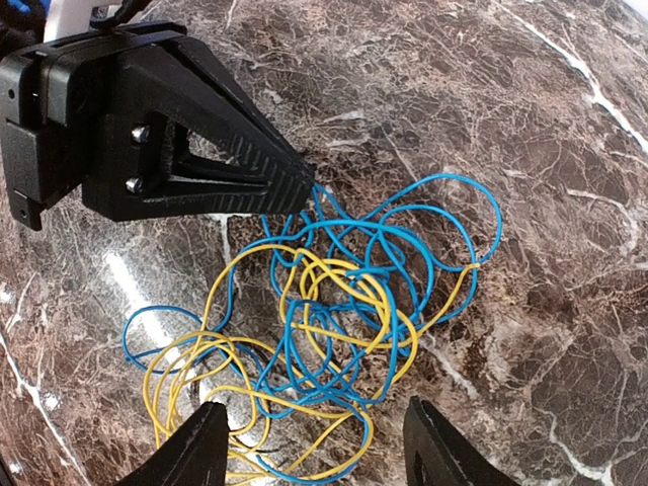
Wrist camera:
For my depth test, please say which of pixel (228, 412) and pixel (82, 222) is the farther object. pixel (82, 222)
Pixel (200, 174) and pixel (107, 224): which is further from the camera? pixel (107, 224)
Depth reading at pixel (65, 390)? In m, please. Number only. 0.190
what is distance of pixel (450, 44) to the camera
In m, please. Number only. 0.185
